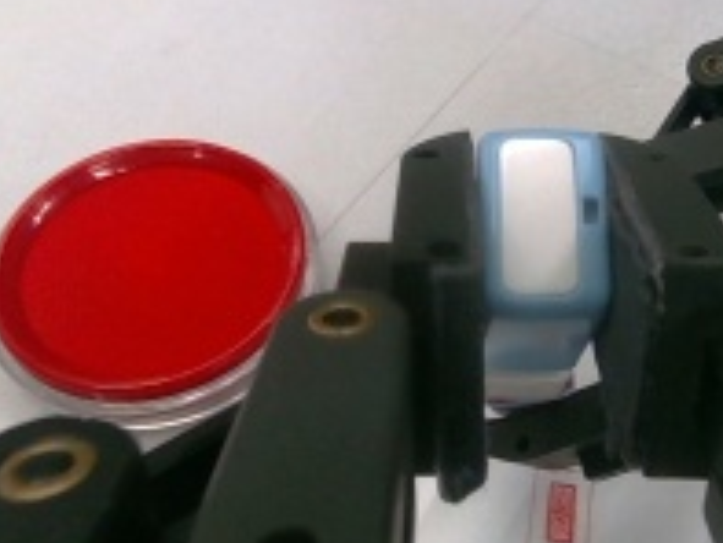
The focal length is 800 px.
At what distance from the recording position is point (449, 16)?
0.898ft

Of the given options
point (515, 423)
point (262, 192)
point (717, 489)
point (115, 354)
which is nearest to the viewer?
point (717, 489)

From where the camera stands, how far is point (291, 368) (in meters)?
0.072

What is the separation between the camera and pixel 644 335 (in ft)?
0.271

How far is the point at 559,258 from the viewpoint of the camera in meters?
0.098

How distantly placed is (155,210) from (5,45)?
0.327 ft

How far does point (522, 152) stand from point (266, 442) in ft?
0.188

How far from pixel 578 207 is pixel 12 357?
14.0 centimetres

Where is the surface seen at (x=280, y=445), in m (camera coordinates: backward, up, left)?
(-0.063, -0.014, 0.006)

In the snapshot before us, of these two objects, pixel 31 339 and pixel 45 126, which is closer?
pixel 31 339

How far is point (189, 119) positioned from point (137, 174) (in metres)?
0.036

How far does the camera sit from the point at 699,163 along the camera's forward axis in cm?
13.5

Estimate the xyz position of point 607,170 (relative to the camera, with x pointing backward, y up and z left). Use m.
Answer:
(-0.100, 0.013, -0.032)

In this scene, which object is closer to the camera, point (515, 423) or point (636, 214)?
point (636, 214)

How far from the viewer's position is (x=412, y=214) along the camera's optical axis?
0.309 ft

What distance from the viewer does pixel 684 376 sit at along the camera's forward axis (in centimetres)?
8.2

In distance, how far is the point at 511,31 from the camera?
0.880ft

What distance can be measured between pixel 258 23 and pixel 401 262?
0.208 m

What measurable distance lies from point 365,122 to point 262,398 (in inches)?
7.36

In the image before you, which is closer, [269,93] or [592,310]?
[592,310]

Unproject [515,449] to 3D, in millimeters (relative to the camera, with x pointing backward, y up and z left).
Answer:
(-135, -31, -27)

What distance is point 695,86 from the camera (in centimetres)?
14.0

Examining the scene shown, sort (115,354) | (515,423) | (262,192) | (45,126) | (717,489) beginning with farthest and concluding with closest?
(45,126) → (262,192) → (115,354) → (515,423) → (717,489)
